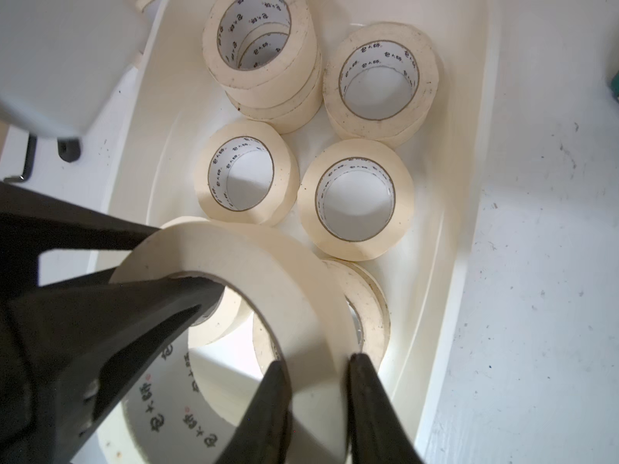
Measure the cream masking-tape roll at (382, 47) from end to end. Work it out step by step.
True size ≈ 11.3 cm
Opposite edges: (369, 138), (391, 23)
Apparent size = sqrt((391 - 369)^2 + (138 - 23)^2) = 117 px
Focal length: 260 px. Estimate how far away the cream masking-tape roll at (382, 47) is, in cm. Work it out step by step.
Distance = focal length * true size / apparent size = 260 * 11.3 / 117 = 25.1 cm
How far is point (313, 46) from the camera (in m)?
0.267
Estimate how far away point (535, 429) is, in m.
0.244
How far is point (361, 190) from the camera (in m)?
0.296
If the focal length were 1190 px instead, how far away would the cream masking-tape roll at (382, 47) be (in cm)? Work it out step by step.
Distance = focal length * true size / apparent size = 1190 * 11.3 / 117 = 114.9 cm
